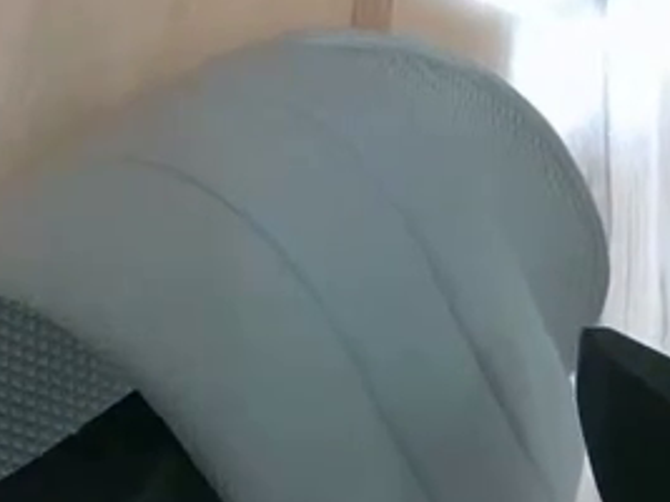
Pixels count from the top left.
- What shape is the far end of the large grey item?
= Rounded, like a wide curve
- How far off is the spot located at (x=365, y=277) from whoever took this picture? Answer in mm. Leave out the unit.
= 128
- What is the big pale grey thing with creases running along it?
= It looks like a piece of soft, padded material with a rounded end, though exactly what it is isn't clear.
- What depth does the camera see the spot at (x=608, y=227) at? Answer in mm. Leave out the unit.
= 251
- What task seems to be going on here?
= A gripper seems to be handling or reaching for a soft grey item, but the exact task isn't clear.
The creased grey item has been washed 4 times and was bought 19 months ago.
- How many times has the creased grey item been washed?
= 4 times
